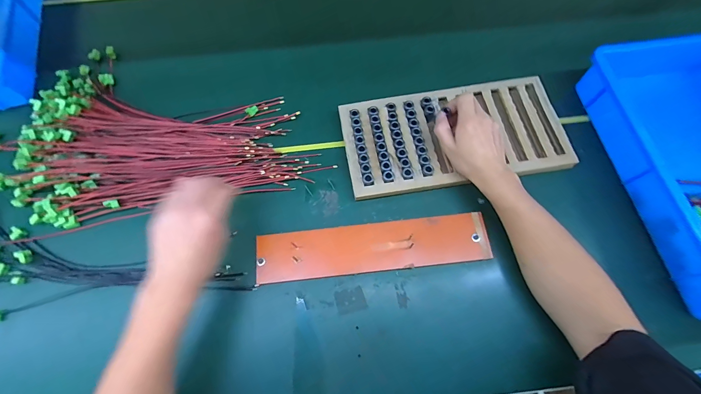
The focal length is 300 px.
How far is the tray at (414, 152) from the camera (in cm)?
49.2
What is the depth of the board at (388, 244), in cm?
45.5
